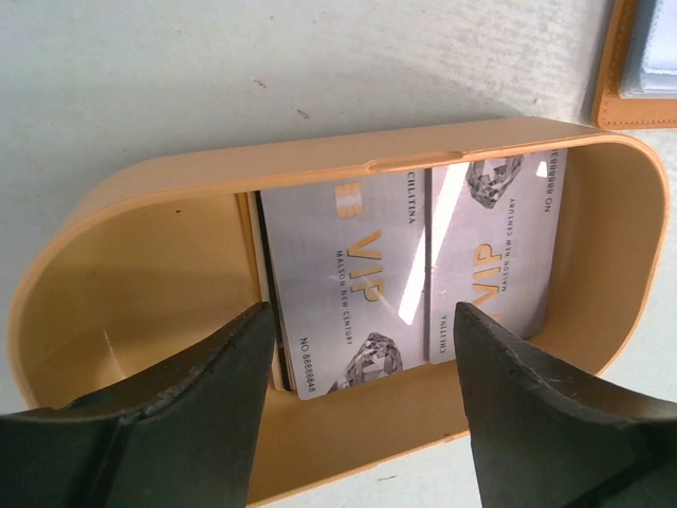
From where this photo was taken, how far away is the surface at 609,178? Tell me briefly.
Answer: Roughly 147 mm.
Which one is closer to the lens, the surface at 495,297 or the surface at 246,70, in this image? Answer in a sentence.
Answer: The surface at 246,70 is closest.
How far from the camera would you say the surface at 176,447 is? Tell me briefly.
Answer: 75 mm.
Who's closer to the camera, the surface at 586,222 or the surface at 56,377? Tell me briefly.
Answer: the surface at 56,377
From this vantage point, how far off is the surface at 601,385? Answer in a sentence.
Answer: It's roughly 76 mm from the lens.
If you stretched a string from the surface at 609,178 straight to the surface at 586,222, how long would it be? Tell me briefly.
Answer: About 20 mm apart.
